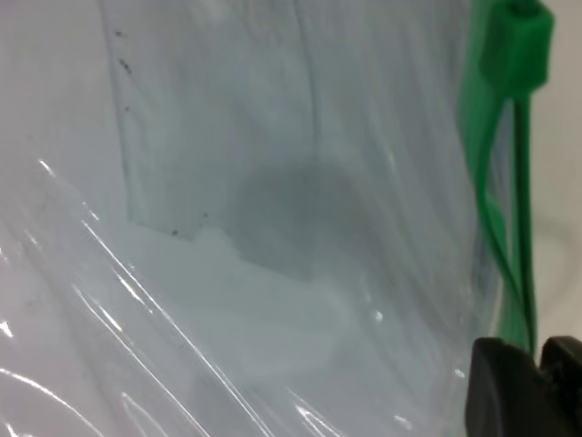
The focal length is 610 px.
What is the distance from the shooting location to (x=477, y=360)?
0.115 metres

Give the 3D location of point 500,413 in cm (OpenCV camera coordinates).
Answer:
(3.3, 3.0, 9.6)

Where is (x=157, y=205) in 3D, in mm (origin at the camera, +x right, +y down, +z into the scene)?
(-50, -5, 227)

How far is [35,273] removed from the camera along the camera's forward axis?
0.223m

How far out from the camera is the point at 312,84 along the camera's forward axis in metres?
0.237

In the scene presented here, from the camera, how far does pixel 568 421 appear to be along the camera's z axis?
117 millimetres

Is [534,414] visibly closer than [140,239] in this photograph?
Yes

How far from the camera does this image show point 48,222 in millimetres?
228

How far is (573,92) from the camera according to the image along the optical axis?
24.6cm

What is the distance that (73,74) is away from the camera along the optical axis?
23.5 centimetres

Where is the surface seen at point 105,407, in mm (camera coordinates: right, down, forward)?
(-67, 68, 221)

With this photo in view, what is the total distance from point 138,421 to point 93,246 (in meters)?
0.065

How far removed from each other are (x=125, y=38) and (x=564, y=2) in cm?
17.3

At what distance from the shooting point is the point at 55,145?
23.3 cm

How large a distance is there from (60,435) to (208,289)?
7.4cm

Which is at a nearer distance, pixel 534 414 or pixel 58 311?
pixel 534 414

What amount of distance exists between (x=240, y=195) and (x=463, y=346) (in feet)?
0.337

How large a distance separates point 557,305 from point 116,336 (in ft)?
0.550

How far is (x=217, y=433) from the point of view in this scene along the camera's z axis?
0.224 metres
